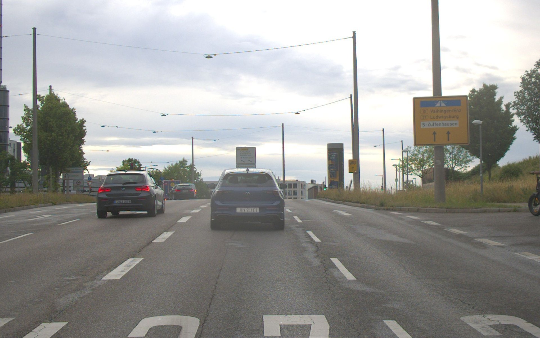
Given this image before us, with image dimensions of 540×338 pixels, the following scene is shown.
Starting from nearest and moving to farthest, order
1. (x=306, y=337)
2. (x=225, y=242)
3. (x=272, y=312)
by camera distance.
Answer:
(x=306, y=337), (x=272, y=312), (x=225, y=242)

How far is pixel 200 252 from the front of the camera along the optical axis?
16.7 meters

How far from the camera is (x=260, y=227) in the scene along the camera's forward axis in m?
21.4

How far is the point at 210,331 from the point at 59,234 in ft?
45.9

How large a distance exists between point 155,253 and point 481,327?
8.73m

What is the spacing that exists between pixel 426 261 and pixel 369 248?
2.57 meters

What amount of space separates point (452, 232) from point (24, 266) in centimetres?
1022

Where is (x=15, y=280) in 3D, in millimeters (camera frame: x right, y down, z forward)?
(-3409, 1543, 13012)

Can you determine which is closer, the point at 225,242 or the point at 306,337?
the point at 306,337

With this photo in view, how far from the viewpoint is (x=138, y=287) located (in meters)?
12.1

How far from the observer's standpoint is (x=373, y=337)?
8.52 meters

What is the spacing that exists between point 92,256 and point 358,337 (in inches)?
341

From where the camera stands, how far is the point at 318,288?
1193 centimetres

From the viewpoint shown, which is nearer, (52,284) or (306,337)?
(306,337)

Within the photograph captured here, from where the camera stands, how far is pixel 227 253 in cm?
1683

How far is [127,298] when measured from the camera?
1098cm

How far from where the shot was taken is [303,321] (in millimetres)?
9431

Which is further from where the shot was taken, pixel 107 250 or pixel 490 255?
pixel 107 250

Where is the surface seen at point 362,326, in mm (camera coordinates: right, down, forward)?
(890, 1510, 9141)

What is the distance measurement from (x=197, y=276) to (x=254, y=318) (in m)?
3.67

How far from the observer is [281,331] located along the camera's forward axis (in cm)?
894

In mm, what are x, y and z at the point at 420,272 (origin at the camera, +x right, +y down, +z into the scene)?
(2191, 1524, 13900)

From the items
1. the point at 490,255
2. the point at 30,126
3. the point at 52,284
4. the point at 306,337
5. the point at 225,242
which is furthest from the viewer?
the point at 30,126
